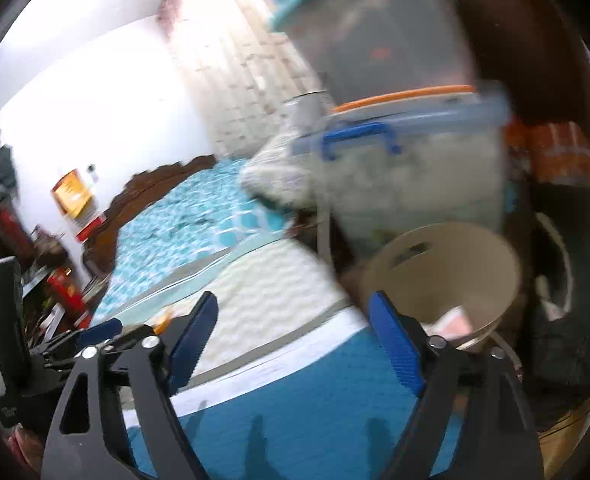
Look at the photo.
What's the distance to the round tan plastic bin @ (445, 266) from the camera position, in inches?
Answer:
About 13.4 inches.
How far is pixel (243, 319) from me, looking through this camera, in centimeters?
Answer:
It's roughly 33.7 centimeters from the lens.
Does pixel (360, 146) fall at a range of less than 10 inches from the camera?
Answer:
No
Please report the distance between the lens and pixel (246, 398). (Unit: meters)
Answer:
Roughly 0.208 meters from the viewpoint.
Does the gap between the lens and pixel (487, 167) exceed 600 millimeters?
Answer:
No
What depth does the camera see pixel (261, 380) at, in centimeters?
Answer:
Its depth is about 22.4 centimeters.
